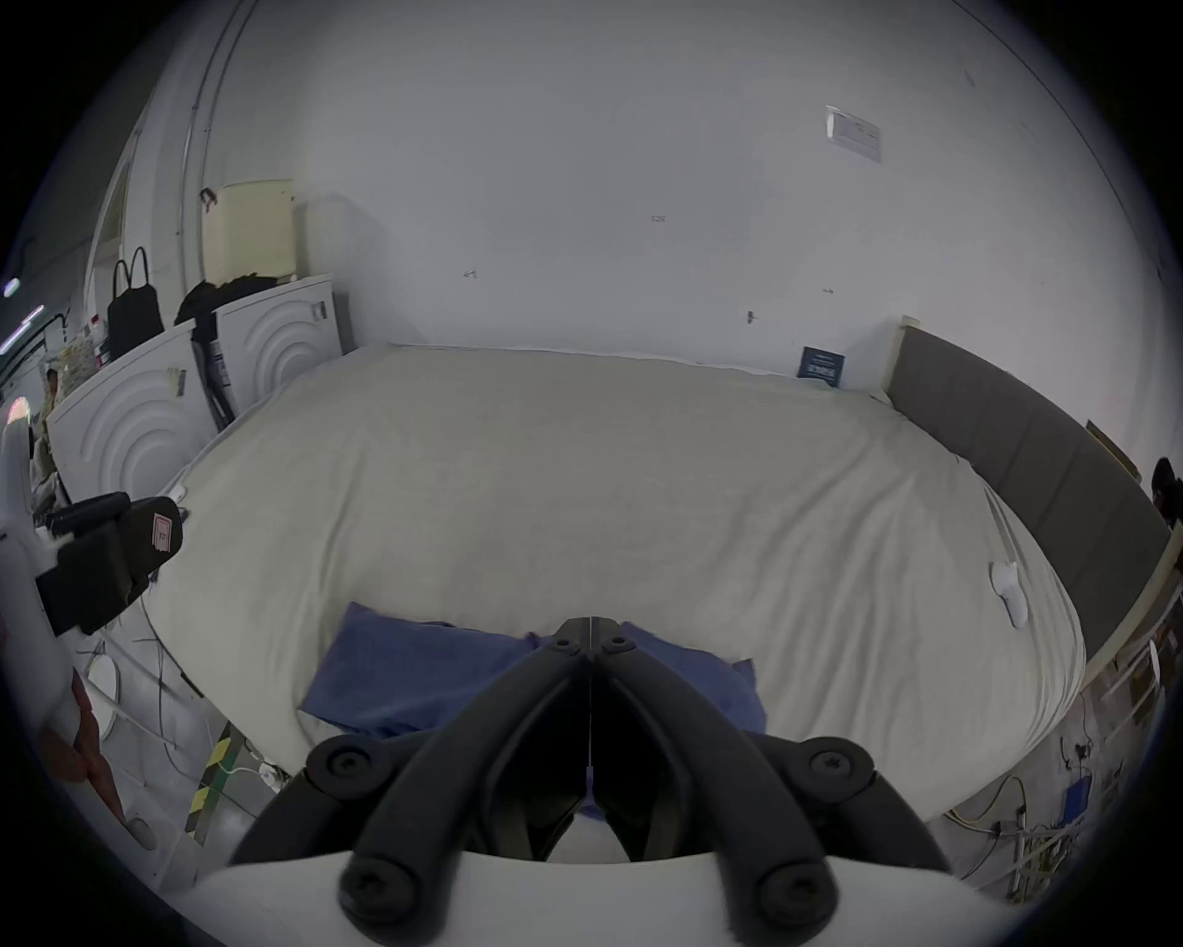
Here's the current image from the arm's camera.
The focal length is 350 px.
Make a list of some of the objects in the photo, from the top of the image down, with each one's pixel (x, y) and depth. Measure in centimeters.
1. dark blue box: [827, 367]; 106.0 cm
2. blue folded cloth: [381, 676]; 21.9 cm

